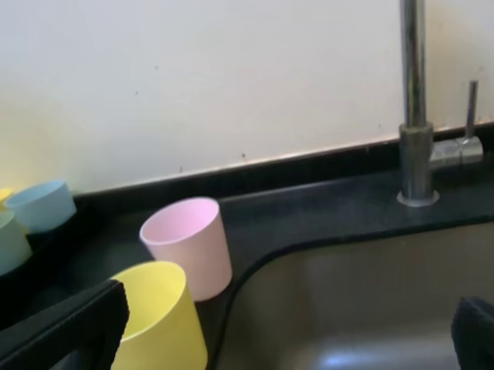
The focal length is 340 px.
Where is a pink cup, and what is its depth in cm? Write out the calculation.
Pixel: (169, 230)
Opposite edges: (167, 207), (228, 282)
Span in pixels = √((228 − 167)² + (282 − 207)²) = 97 px
Actual span ≈ 9.7 cm
Depth = focal length × actual span ÷ span in pixels = 340 × 9.7 ÷ 97 = 34.0 cm
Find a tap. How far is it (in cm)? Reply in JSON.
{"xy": [427, 155], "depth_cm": 38.2}
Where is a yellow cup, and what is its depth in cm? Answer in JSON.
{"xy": [162, 344], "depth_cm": 20.6}
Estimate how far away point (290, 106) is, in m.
0.478
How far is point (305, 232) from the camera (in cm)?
40.3
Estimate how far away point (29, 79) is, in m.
0.476
